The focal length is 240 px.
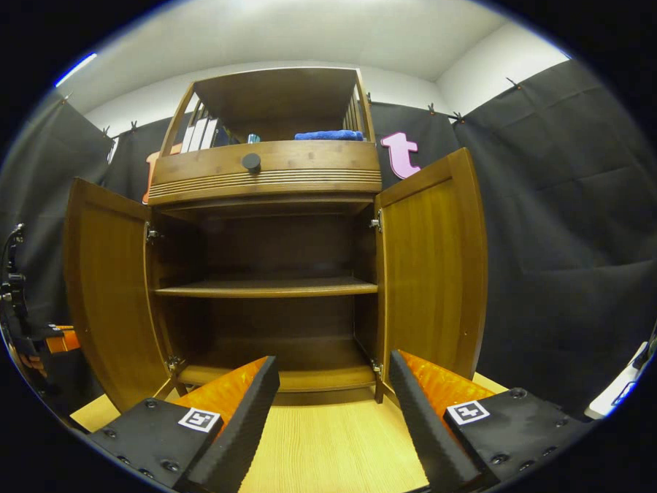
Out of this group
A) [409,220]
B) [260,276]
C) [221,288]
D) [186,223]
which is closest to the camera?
[409,220]

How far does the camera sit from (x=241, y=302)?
754 millimetres

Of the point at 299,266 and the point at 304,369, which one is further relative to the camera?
the point at 299,266

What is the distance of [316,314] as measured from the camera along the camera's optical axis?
788mm

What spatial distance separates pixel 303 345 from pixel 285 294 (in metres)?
0.383

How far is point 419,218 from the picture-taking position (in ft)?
1.116

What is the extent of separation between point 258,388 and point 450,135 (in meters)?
1.416

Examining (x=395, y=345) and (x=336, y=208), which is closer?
(x=395, y=345)

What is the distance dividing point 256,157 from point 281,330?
2.104 feet

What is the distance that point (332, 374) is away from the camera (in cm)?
50.8

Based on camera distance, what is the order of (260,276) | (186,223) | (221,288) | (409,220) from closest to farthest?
1. (409,220)
2. (221,288)
3. (186,223)
4. (260,276)

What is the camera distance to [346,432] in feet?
1.117

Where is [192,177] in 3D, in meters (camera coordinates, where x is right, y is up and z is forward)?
(-0.286, 0.169, 0.415)

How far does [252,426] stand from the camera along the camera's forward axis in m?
0.071

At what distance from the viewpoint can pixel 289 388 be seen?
0.435 m

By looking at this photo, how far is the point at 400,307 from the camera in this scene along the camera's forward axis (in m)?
0.397

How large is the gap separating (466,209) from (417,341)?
0.809 ft

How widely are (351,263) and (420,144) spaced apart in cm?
76.4

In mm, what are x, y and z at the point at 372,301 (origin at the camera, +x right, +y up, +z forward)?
(105, -147, 533)

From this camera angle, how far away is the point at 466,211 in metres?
0.237

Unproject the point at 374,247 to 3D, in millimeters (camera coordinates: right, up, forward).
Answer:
(102, -1, 512)

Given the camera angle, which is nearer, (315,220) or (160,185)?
(160,185)

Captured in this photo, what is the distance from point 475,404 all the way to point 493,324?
3.744 feet
